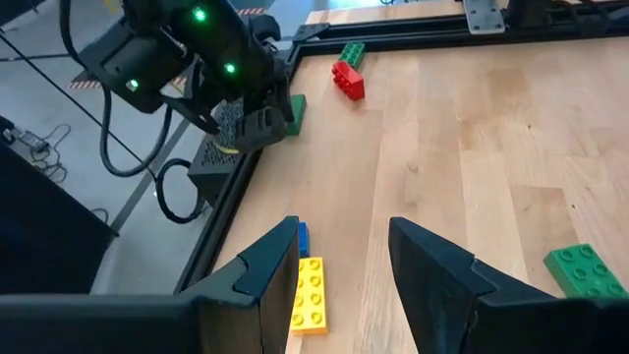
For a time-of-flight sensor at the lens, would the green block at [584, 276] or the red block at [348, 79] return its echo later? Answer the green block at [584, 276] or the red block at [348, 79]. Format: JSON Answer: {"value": "the red block"}
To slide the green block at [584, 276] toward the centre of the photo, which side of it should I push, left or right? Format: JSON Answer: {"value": "right"}
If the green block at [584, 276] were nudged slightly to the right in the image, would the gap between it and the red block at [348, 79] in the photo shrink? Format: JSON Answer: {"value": "no"}
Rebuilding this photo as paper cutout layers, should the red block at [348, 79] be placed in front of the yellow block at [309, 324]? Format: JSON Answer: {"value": "no"}
